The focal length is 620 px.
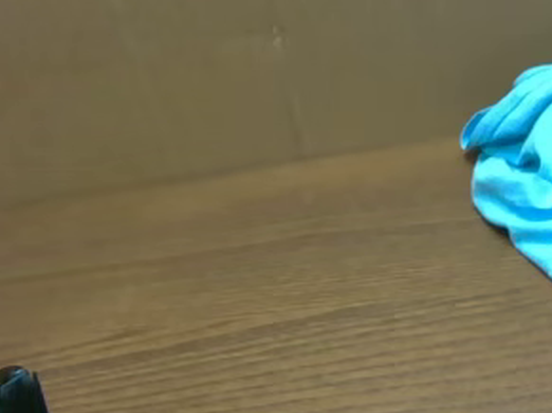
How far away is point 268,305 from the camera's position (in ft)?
1.43

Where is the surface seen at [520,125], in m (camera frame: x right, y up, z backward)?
(0.203, 0.067, -0.491)

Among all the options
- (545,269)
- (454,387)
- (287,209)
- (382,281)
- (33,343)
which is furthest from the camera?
(287,209)

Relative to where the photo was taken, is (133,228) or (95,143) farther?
(95,143)

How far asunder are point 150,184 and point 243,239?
19.8 centimetres

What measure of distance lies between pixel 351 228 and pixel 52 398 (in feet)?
0.81

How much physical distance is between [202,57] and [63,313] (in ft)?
0.89

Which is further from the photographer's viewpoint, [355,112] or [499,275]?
[355,112]

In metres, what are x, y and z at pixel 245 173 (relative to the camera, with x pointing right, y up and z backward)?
(-0.030, 0.035, -0.649)

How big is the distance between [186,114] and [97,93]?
9.4 cm

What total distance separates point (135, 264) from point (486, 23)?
0.38 meters

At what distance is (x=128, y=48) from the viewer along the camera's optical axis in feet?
2.02

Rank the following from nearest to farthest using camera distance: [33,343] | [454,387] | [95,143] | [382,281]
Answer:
[454,387] < [382,281] < [33,343] < [95,143]

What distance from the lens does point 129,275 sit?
524 millimetres

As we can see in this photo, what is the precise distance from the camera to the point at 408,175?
558 millimetres

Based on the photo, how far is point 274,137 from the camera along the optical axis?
63.5 centimetres

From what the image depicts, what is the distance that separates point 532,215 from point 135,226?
0.36 m

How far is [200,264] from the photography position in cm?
51.1

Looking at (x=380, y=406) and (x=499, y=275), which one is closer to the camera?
(x=380, y=406)

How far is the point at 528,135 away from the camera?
0.49 meters

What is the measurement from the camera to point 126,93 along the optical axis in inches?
25.16

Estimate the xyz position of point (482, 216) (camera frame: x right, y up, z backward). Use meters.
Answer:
(0.160, -0.008, -0.463)

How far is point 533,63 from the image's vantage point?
21.72 inches
